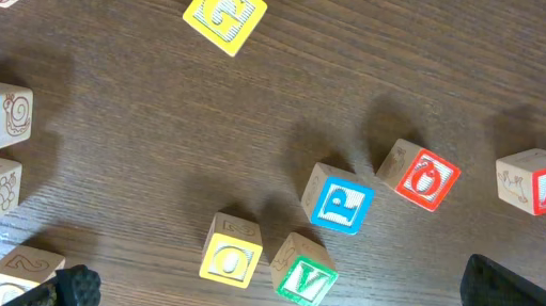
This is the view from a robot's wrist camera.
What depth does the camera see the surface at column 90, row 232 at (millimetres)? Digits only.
221

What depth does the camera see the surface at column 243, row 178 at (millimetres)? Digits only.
223

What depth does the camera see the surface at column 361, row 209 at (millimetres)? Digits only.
202

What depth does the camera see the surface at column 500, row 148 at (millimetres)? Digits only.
236

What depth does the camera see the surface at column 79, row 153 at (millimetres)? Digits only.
208

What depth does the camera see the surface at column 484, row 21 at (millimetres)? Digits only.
215

